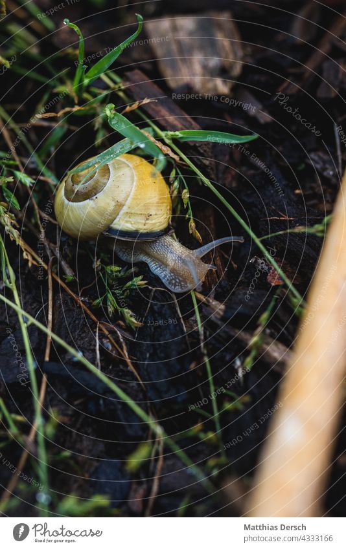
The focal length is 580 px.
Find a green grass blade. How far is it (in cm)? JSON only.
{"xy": [210, 136], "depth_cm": 10.5}
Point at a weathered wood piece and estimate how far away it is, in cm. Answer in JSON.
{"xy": [197, 51], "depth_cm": 12.5}
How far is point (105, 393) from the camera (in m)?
0.099
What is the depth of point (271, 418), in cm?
9.5
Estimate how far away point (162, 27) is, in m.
0.125
